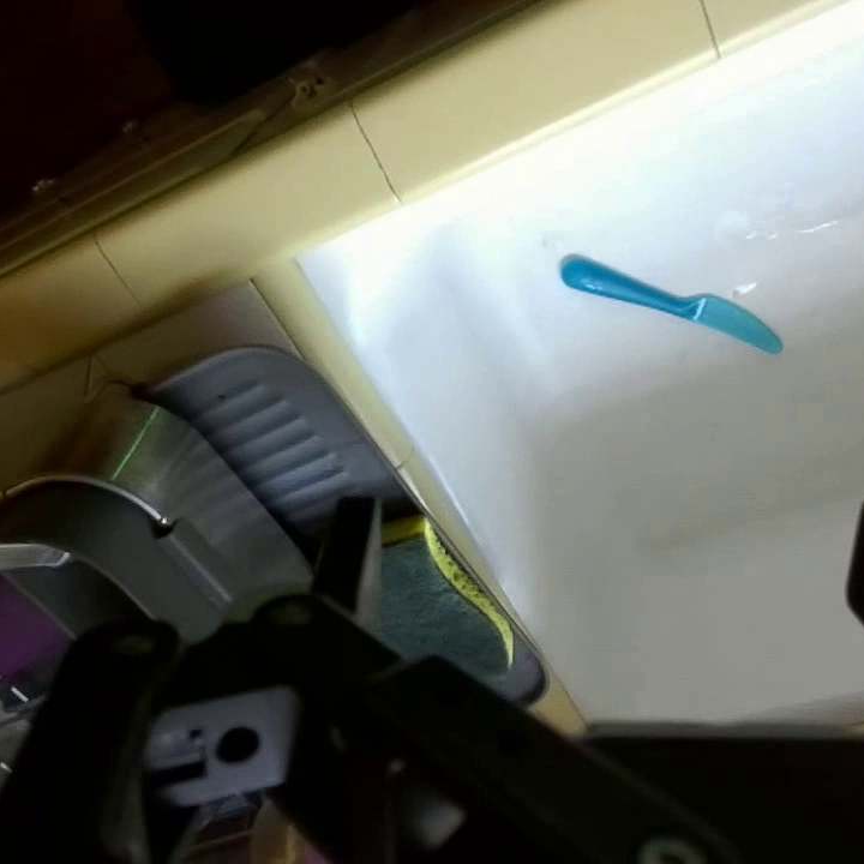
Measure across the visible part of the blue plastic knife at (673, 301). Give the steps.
Physical size: about 17.1 cm
Opposite edges: (559, 264), (779, 336)
Size in pixels = sqrt((779 - 559)^2 + (336 - 264)^2) = 231 px
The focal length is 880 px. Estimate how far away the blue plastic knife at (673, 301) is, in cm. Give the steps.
Depth = focal length * physical size / size in pixels = 880 * 17.1 / 231 = 65.1 cm
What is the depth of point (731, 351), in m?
0.653
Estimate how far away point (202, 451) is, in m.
0.450
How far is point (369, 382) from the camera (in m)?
0.512
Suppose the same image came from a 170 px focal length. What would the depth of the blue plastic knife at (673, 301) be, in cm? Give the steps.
Depth = focal length * physical size / size in pixels = 170 * 17.1 / 231 = 12.6 cm
